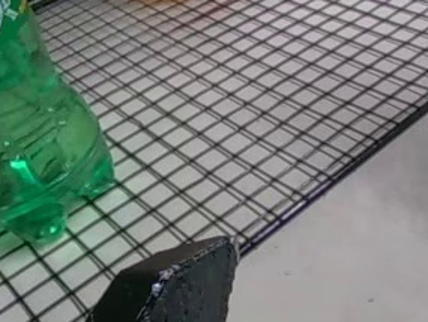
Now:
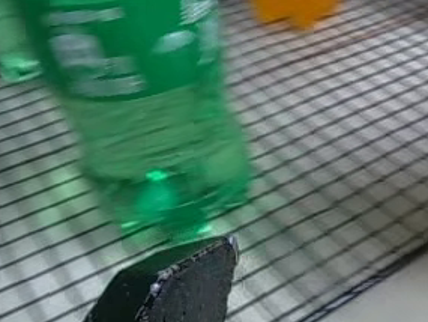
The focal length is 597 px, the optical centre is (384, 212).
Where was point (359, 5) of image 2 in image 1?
out of view
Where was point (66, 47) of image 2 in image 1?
out of view
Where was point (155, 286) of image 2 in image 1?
on the gripper
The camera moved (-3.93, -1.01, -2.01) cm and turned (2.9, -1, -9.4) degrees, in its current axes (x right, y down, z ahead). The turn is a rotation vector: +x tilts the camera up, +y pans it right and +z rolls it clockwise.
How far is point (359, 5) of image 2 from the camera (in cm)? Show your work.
In image 1: out of view, so can't triangulate
Depth by eye ≈ 39.4 cm
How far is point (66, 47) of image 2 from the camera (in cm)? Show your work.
In image 1: out of view, so can't triangulate
Depth by eye ≈ 16.7 cm
